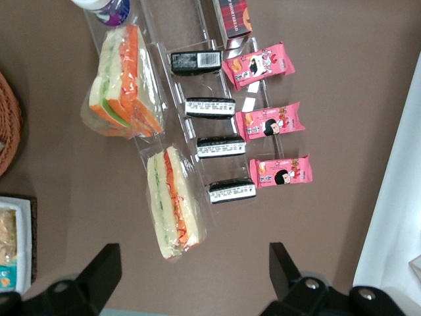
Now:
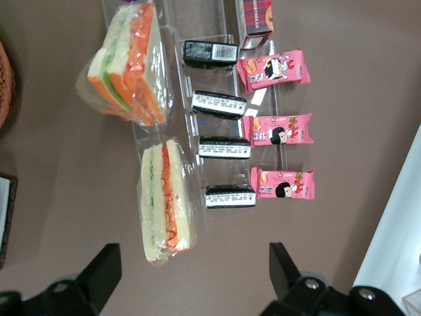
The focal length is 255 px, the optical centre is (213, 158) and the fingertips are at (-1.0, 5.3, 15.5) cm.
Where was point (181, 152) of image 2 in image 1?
[182, 156]
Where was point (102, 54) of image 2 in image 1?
[99, 82]
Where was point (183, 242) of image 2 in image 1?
[193, 238]
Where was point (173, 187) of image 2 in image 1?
[178, 190]
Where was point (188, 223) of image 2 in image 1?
[195, 221]
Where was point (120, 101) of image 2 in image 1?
[120, 120]
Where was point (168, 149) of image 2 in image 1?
[169, 155]
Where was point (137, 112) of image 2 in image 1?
[137, 127]
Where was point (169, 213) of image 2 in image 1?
[177, 214]
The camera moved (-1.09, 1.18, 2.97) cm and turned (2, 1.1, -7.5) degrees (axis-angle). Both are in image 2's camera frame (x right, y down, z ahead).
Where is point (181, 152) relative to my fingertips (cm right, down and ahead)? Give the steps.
In image 1: (182, 156)
Lens distortion: small
With the camera's turn undone = (182, 156) rotated by (-2, -1.1, 7.5) degrees = (177, 161)
Disparity in y = 161 - 152 = 9 px, too small to triangulate
Depth ≈ 36.6 cm
Right of the camera = (x - centre x) × depth / focal length = (181 - 213) × 36.6 / 255 = -4.6 cm
Down from the camera = (y - centre y) × depth / focal length = (152 - 158) × 36.6 / 255 = -0.9 cm
From the fingertips = (right, down, depth) - fingertips = (-4.6, -0.9, 36.6) - (-1.0, 5.3, 15.5) = (-3.6, -6.2, 21.1) cm
Is that point where the fingertips would close? no
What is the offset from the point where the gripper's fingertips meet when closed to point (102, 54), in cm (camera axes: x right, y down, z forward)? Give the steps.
In image 1: (99, 82)
Lens distortion: small
With the camera's turn undone = (99, 82) rotated by (-2, -1.1, 7.5) degrees = (105, 77)
Disparity in y = 77 - 54 = 23 px
Pixels from centre = 77 - 158 = -81 px
Depth = (focal length × move down - pixels from centre × move ahead) / disparity = (255 × 1.18 - (-81) × 2.97) / 23 = (300.9 - (-240.57)) / 23 = 541.47 / 23 = 23.5 cm
Right of the camera ≈ -10.4 cm
Down from the camera ≈ -9.8 cm
From the fingertips = (right, down, depth) - fingertips = (-10.4, -9.8, 23.5) - (-1.0, 5.3, 15.5) = (-9.4, -15.1, 8.0) cm
Is that point where the fingertips would close? no
